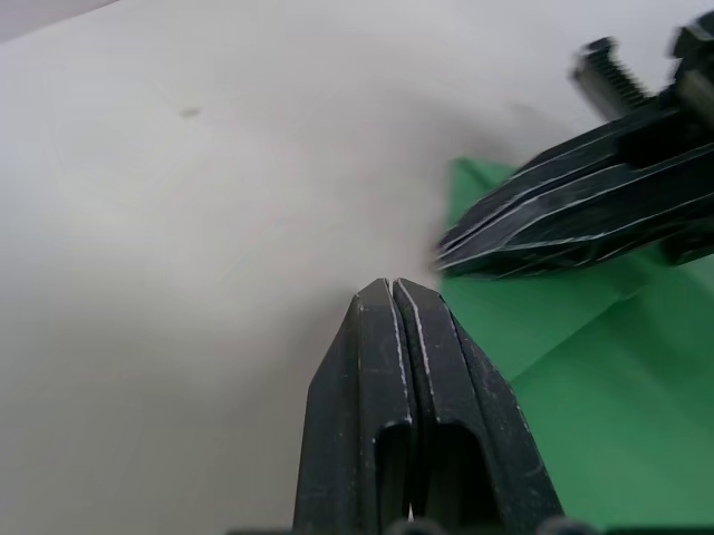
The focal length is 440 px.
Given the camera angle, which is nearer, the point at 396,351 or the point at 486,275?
the point at 396,351

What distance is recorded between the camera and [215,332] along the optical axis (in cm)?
10.6

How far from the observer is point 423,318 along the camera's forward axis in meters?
0.073

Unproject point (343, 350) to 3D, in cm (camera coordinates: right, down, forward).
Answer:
(-0.2, 1.3, 7.0)

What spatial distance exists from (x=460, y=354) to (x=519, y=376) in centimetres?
5.0

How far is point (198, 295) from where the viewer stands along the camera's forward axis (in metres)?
0.111

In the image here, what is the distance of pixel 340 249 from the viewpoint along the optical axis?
12.6cm

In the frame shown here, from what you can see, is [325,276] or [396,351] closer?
[396,351]

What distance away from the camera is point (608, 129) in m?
0.118

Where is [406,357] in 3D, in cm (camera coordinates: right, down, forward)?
(0.8, 1.4, 6.7)

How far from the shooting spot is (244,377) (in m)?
0.099

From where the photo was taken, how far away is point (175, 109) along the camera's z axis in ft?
0.490

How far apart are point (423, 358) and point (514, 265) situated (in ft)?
0.220

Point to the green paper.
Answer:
[579,378]

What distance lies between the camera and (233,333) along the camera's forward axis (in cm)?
10.6

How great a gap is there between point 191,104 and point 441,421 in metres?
0.140
